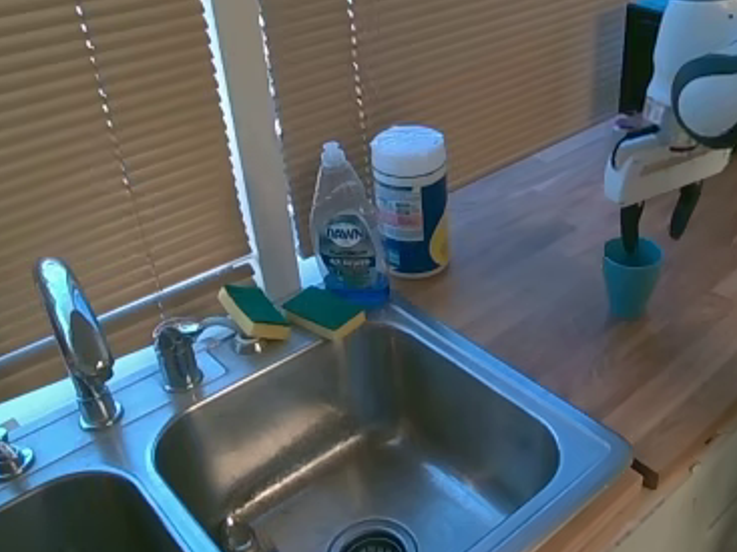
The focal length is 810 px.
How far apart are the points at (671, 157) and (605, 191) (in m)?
0.09
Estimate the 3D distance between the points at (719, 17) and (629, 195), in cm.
23.2
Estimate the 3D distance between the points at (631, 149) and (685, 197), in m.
0.16
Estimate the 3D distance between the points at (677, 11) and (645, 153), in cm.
16.8
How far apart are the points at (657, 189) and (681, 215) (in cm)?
10.1
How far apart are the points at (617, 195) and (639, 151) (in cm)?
6.0
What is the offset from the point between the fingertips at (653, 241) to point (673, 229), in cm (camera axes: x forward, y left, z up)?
1.7, -3.2, 1.6
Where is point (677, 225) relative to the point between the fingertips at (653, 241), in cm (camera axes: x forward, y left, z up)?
0.8, -3.5, 2.2
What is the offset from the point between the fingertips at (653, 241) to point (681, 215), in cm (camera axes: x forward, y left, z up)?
-0.3, -3.7, 3.6
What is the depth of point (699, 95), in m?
0.82
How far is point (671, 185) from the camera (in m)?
1.03
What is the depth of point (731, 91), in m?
0.80
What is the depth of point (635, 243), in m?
1.06
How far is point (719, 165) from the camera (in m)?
1.07
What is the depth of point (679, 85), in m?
0.84
